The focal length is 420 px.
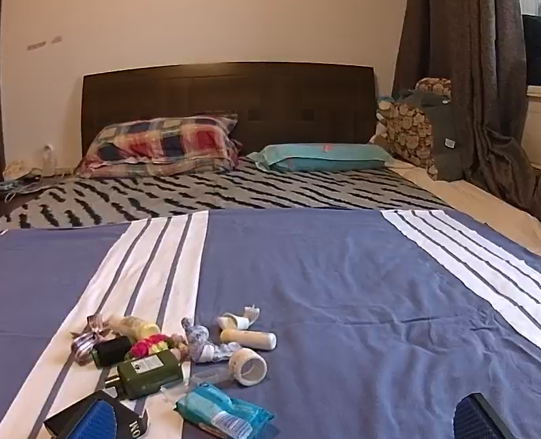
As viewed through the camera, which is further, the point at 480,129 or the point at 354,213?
the point at 480,129

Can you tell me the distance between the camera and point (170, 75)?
1.965 meters

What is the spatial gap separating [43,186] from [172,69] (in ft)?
2.749

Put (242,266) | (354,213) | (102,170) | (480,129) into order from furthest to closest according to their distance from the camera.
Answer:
(102,170) > (480,129) > (354,213) > (242,266)

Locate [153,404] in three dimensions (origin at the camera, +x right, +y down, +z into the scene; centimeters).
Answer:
(-11.8, 17.8, 37.2)

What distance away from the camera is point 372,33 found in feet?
6.623

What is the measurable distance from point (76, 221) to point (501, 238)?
113.1 cm

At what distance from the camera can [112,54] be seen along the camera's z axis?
1961 millimetres

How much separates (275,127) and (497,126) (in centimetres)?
104.8

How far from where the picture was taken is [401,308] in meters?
0.578

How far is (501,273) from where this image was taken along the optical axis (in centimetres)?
69.5

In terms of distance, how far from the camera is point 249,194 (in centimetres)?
128.5

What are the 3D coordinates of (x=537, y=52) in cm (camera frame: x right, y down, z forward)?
(94.1, -64.6, 120.6)

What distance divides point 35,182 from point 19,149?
36.2cm

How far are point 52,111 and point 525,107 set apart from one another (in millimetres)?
2219

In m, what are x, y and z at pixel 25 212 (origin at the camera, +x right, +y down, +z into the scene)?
(-0.792, -0.050, 1.197)

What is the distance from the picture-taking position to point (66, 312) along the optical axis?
56.9 centimetres

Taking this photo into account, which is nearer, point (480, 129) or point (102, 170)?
point (480, 129)

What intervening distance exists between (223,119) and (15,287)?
1.411 m

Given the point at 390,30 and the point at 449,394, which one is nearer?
the point at 449,394

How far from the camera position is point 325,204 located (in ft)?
4.015

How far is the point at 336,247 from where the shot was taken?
82.1cm

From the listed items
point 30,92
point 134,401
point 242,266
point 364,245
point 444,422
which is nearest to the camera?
point 444,422
